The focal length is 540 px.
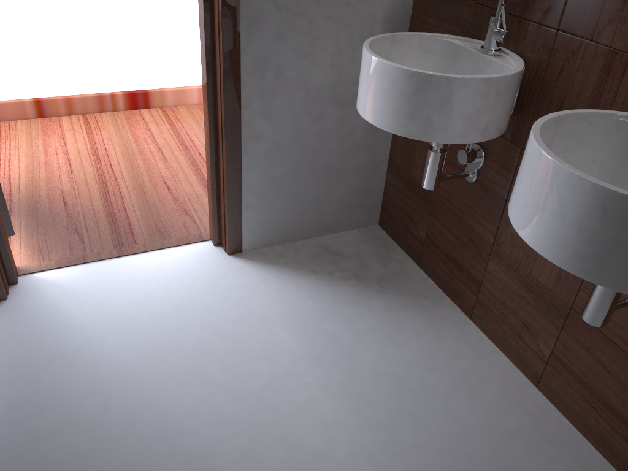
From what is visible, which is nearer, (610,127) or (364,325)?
(610,127)

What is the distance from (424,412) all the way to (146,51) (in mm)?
2518

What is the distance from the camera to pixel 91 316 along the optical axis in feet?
5.74

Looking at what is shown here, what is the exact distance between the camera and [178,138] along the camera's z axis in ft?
9.53

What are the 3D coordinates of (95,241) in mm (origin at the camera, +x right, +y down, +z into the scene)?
(-838, 22, 2086)

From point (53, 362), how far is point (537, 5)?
1643mm

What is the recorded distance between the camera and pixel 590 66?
126cm

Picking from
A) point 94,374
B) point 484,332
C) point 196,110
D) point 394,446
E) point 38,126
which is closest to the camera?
point 394,446

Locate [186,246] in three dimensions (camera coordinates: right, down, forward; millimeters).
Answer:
(-494, 44, 2102)

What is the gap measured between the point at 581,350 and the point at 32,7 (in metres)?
2.88

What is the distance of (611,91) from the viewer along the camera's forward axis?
123cm

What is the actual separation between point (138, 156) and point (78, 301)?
109 cm

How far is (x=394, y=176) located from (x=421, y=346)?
711mm

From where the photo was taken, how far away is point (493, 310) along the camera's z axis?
1734 mm

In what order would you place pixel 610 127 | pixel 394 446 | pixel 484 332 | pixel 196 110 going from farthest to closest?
pixel 196 110 → pixel 484 332 → pixel 394 446 → pixel 610 127

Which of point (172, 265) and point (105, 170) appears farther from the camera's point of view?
point (105, 170)

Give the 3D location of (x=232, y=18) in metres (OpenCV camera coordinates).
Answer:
(-0.24, -0.64, 1.61)

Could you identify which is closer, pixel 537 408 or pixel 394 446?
pixel 394 446

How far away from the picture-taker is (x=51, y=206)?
7.44 feet

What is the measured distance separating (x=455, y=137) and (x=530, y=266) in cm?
48

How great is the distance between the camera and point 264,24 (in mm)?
1661

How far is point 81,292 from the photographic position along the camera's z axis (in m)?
1.84

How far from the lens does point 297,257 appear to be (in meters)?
2.09
